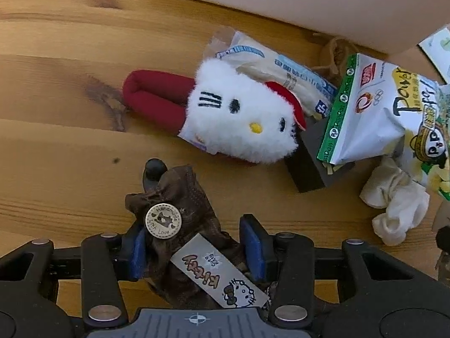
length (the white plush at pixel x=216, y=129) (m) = 0.07
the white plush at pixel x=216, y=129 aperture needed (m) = 0.04
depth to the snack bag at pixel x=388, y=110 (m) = 0.17
